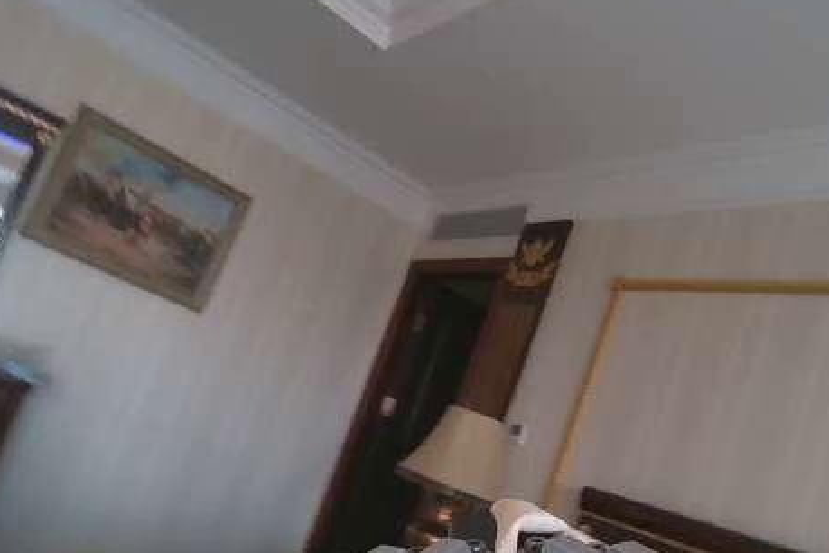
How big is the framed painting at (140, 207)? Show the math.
Actual size ≈ 59.8 cm
Opposite edges: (110, 272), (165, 153)
Size in pixels = √((165 − 110)² + (272 − 153)²) = 131 px
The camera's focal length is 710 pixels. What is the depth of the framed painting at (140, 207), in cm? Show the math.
Depth = focal length × actual size ÷ size in pixels = 710 × 59.8 ÷ 131 = 324.1 cm
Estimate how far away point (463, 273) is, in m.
3.62
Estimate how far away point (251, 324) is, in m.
3.54
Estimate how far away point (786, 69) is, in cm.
209.0
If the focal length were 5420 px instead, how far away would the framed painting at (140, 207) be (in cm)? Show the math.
Depth = focal length × actual size ÷ size in pixels = 5420 × 59.8 ÷ 131 = 2474.2 cm
